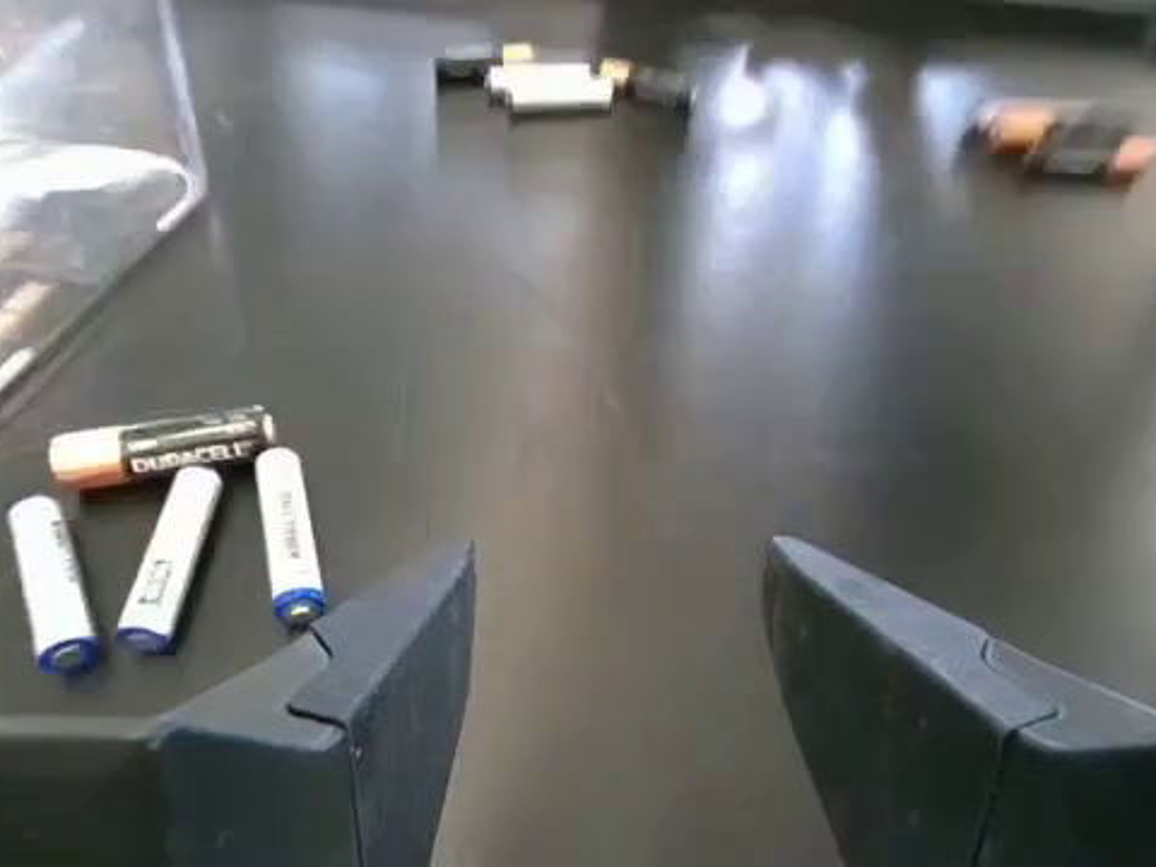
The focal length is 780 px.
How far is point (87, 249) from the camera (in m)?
0.259
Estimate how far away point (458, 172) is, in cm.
29.6
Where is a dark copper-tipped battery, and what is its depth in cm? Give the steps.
Location: (126, 453)
Opposite edges: (51, 464), (273, 433)
Apparent size = sqrt((273 - 51)^2 + (464 - 433)^2) = 224 px
Physical size ≈ 5.0 cm
Depth = focal length * physical size / apparent size = 780 * 5.0 / 224 = 17.4 cm
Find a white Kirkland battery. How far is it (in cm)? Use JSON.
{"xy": [297, 598], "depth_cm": 16.3}
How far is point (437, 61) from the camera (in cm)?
34.2
